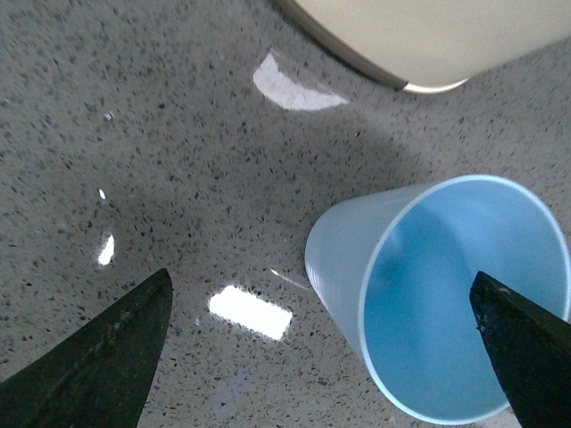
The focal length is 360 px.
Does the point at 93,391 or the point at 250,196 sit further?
the point at 250,196

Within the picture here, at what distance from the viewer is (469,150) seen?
0.673 ft

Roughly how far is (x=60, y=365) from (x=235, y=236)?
0.109 meters

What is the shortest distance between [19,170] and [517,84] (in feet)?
0.867

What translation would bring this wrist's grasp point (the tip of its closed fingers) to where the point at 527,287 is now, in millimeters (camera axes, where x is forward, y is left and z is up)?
(23, -75, -6)

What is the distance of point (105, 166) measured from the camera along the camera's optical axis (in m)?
0.152

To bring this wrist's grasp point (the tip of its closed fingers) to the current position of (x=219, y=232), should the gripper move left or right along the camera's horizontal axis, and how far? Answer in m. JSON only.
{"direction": "left", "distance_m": 0.041}

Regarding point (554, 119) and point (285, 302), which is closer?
point (285, 302)

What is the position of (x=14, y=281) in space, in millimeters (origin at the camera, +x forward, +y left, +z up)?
(145, 111, -26)

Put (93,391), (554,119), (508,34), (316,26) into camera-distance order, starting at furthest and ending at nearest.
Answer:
(554,119) → (316,26) → (508,34) → (93,391)

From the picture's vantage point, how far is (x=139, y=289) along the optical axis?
0.088 meters

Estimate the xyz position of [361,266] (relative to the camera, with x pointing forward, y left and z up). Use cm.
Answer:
(10.4, -2.2, -1.4)

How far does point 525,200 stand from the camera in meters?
0.109

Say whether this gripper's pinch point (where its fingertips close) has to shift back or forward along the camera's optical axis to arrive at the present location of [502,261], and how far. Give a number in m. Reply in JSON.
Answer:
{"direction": "forward", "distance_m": 0.031}

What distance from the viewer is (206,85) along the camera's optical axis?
0.531ft

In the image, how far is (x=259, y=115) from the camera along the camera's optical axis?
0.556 feet

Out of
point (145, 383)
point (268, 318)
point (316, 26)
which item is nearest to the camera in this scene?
point (145, 383)

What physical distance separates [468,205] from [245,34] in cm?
12.3

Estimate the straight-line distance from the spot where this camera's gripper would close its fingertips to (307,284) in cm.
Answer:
8.2

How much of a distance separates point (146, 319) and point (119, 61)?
0.119m

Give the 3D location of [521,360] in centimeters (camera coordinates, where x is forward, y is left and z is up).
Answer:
(8.2, -5.5, -3.3)

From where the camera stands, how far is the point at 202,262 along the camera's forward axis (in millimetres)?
167

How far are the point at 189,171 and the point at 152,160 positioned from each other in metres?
0.017

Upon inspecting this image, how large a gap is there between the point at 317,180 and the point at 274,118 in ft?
0.122

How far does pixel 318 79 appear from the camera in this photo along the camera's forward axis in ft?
0.580

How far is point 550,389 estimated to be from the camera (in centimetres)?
7.5
